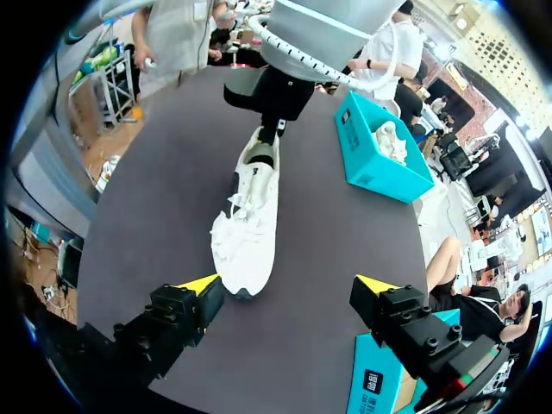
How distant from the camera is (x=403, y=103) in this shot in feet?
4.260

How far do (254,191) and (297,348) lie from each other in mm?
305

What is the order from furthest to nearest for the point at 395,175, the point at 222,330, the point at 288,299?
the point at 395,175 → the point at 288,299 → the point at 222,330

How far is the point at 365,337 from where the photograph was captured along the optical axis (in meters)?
0.293

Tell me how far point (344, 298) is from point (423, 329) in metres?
0.349

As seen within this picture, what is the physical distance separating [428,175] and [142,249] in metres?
0.836

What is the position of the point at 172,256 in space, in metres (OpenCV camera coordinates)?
(-0.215, 0.083, 0.283)

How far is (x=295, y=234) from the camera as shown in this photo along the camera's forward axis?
38.5 cm

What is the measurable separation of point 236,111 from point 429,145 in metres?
3.252

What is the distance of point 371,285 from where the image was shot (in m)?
0.090

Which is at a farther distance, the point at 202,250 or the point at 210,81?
the point at 210,81

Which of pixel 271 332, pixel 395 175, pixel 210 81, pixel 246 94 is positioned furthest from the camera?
pixel 210 81

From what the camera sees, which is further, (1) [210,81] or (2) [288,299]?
(1) [210,81]

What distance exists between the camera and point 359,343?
30.0 cm

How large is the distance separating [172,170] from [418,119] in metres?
2.190

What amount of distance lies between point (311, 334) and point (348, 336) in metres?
0.091

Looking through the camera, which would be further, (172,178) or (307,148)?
(307,148)

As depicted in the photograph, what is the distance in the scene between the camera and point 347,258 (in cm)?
39.8

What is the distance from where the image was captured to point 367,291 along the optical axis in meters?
0.088

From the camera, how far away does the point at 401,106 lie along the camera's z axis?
4.391ft

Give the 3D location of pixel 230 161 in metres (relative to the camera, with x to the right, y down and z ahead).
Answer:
(-0.140, -0.122, 0.412)

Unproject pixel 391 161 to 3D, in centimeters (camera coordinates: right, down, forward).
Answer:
(26.6, -13.1, 40.4)

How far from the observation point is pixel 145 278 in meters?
0.244
